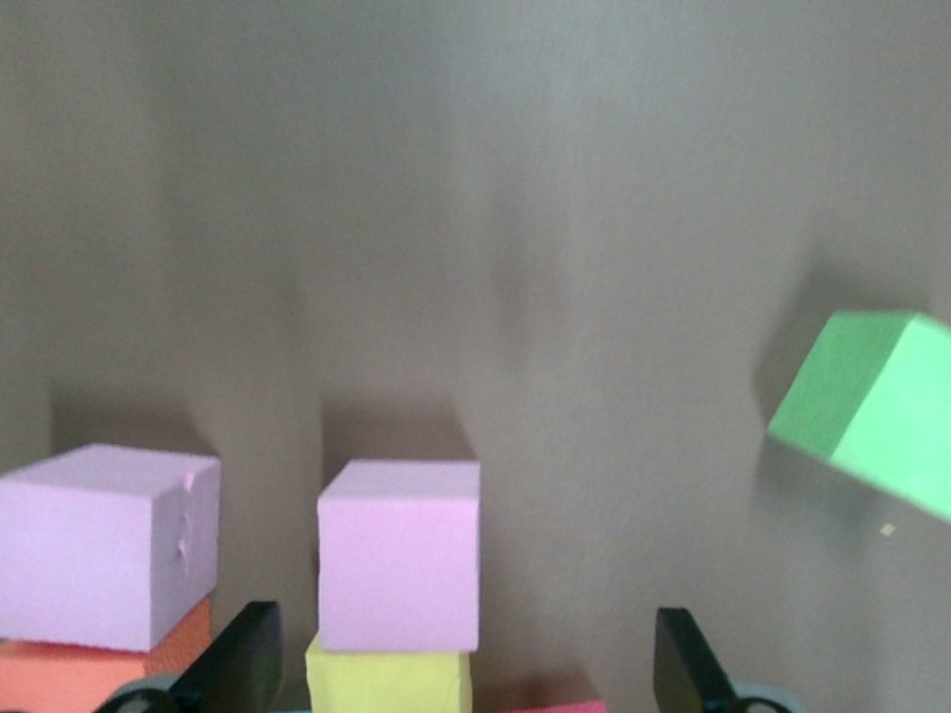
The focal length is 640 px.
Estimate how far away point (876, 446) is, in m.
0.233
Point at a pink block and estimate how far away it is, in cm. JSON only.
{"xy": [105, 528], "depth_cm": 23.2}
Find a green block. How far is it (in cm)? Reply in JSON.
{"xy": [896, 400], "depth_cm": 23.1}
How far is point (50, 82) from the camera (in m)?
0.265
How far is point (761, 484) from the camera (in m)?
0.297
